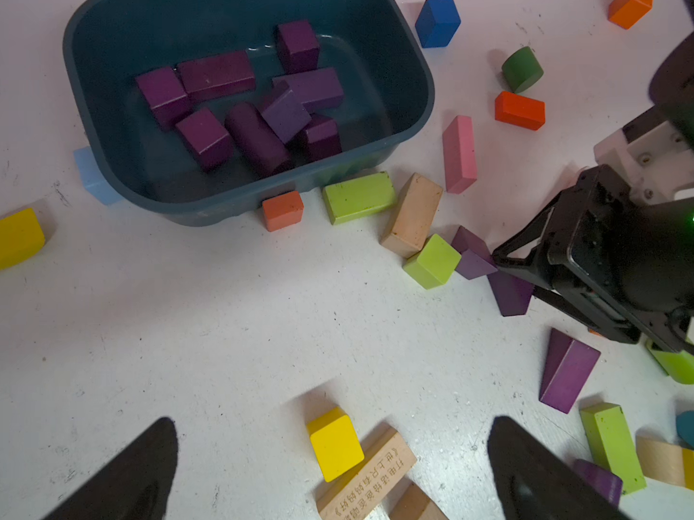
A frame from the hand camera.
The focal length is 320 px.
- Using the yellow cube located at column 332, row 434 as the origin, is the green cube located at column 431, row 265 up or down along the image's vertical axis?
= up
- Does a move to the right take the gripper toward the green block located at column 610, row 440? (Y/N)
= Y
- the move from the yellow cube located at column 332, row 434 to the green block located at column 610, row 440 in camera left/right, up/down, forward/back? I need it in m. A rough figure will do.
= 0.23 to the right; 0.03 down; 0.05 forward
